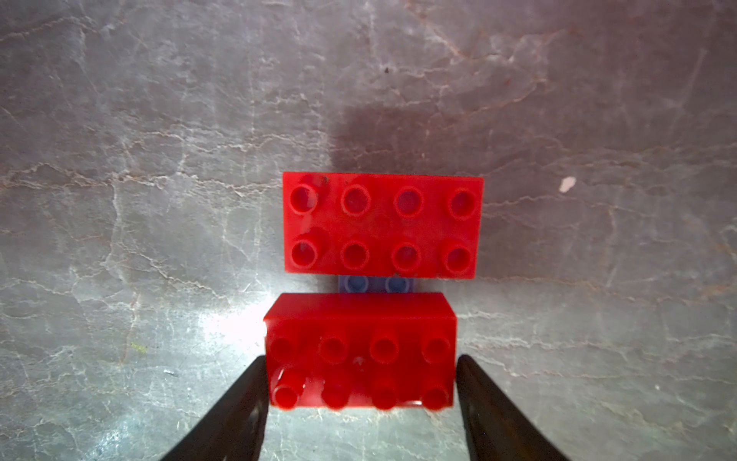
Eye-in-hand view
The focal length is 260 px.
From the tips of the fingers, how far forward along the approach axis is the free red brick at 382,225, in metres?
0.010
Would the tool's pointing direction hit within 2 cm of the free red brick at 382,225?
no
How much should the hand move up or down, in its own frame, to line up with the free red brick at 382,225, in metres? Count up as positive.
0.052
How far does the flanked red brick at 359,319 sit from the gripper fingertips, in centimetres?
2.3
